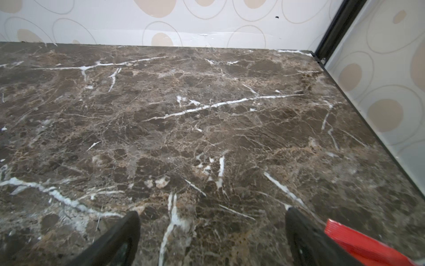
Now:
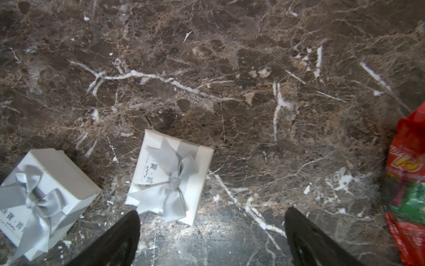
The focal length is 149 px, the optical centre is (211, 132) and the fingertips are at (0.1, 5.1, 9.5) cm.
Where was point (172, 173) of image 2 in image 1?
out of view
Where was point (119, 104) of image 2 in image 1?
out of view
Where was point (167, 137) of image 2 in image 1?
out of view
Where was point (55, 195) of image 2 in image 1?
out of view
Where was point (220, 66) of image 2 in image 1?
[114, 175]
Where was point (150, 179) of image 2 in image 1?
out of view
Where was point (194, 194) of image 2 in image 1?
out of view
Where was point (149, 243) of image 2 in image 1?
out of view
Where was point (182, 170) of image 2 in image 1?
out of view
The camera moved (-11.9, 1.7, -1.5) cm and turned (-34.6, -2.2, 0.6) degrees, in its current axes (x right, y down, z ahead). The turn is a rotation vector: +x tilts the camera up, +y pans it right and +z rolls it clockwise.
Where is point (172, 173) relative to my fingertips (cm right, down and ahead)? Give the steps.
Same point in image 1: out of view, so can't triangulate
Estimated depth ≈ 14.5 cm
Right of the camera ≈ -3.8 cm
Down from the camera ≈ 3.8 cm
Offset = (right, down, depth) - fingertips = (-3.8, 3.8, 14.5) - (0.1, 5.1, 9.5) = (-3.9, -1.3, 5.0) cm
Between the fingers? no
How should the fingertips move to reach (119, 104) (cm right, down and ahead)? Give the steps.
Same point in image 1: out of view, so can't triangulate
Estimated depth ≈ 19.2 cm
Right of the camera ≈ -11.9 cm
Down from the camera ≈ -3.3 cm
Offset = (right, down, depth) - fingertips = (-11.9, -3.3, 19.2) - (0.1, 5.1, 9.5) = (-12.0, -8.4, 9.7) cm
Between the fingers? no
